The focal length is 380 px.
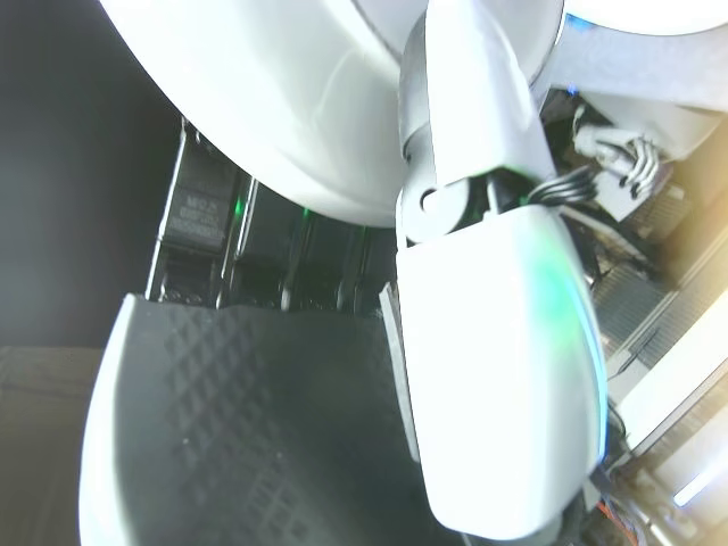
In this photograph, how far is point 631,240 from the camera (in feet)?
6.343

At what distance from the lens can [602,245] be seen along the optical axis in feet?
6.919
